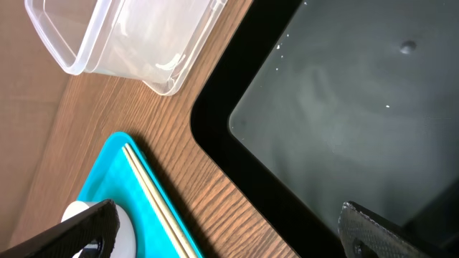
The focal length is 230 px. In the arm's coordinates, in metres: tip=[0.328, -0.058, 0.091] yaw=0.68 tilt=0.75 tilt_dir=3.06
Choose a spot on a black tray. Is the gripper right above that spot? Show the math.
Black tray: at (344, 107)
Going straight down, the gripper lands at: (301, 180)
Error right in the picture: about 0.031 m
Error up in the picture: about 0.054 m
Picture right, in the arm's axes = (cos(yaw), sin(yaw)) = (cos(0.68), sin(0.68)) = (0.778, 0.629)
Picture up, in the arm's axes = (-sin(yaw), cos(yaw)) = (-0.629, 0.778)
Move = error right * picture right + error up * picture up = 0.031 * (0.778, 0.629) + 0.054 * (-0.629, 0.778) = (-0.010, 0.062) m
Target = tip + move = (0.328, -0.058) + (-0.010, 0.062) = (0.318, 0.004) m
Distance to move = sqrt((-0.010)^2 + 0.062^2) = 0.063 m
Lined up (within 0.02 m)? 0.063 >= 0.02, so no
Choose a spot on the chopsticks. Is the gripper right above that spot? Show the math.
Chopsticks: at (158, 201)
Going straight down, the gripper lands at: (301, 180)
Error right in the picture: about -0.158 m
Error up in the picture: about -0.037 m
Picture right, in the arm's axes = (cos(yaw), sin(yaw)) = (cos(0.68), sin(0.68)) = (0.778, 0.629)
Picture up, in the arm's axes = (-sin(yaw), cos(yaw)) = (-0.629, 0.778)
Move = error right * picture right + error up * picture up = -0.158 * (0.778, 0.629) + (-0.037) * (-0.629, 0.778) = (-0.100, -0.128) m
Target = tip + move = (0.328, -0.058) + (-0.100, -0.128) = (0.228, -0.186) m
Distance to move = sqrt((-0.100)^2 + (-0.128)^2) = 0.162 m
Lined up (within 0.02 m)? 0.162 >= 0.02, so no
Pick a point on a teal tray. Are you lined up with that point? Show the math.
Teal tray: at (108, 172)
Going straight down, the gripper lands at: (301, 180)
Error right in the picture: about -0.283 m
Error up in the picture: about -0.016 m, ignoring height (the point only appears above the landing spot because of the viewpoint)
Picture right, in the arm's axes = (cos(yaw), sin(yaw)) = (cos(0.68), sin(0.68)) = (0.778, 0.629)
Picture up, in the arm's axes = (-sin(yaw), cos(yaw)) = (-0.629, 0.778)
Move = error right * picture right + error up * picture up = -0.283 * (0.778, 0.629) + (-0.016) * (-0.629, 0.778) = (-0.210, -0.190) m
Target = tip + move = (0.328, -0.058) + (-0.210, -0.190) = (0.118, -0.248) m
Distance to move = sqrt((-0.210)^2 + (-0.190)^2) = 0.283 m
Lined up (within 0.02 m)? 0.283 >= 0.02, so no
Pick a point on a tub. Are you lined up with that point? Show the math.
Tub: at (129, 36)
Going straight down, the gripper lands at: (301, 180)
Error right in the picture: about -0.124 m
Error up in the picture: about 0.119 m
Picture right, in the arm's axes = (cos(yaw), sin(yaw)) = (cos(0.68), sin(0.68)) = (0.778, 0.629)
Picture up, in the arm's axes = (-sin(yaw), cos(yaw)) = (-0.629, 0.778)
Move = error right * picture right + error up * picture up = -0.124 * (0.778, 0.629) + 0.119 * (-0.629, 0.778) = (-0.171, 0.015) m
Target = tip + move = (0.328, -0.058) + (-0.171, 0.015) = (0.157, -0.043) m
Distance to move = sqrt((-0.171)^2 + 0.015^2) = 0.172 m
Lined up (within 0.02 m)? 0.172 >= 0.02, so no
